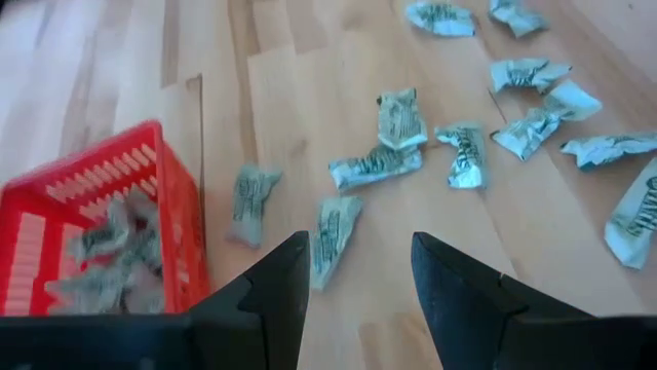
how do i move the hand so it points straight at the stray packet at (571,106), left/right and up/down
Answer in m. right: 0.131; up: 0.035
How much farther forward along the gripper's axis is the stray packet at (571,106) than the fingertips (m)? 0.103
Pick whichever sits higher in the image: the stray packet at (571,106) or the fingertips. the stray packet at (571,106)
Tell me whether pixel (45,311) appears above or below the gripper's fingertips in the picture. below
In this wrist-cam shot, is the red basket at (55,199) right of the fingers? no
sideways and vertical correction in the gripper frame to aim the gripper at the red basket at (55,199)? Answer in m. left: 0.193; down: 0.026
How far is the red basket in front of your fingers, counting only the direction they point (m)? 0.106
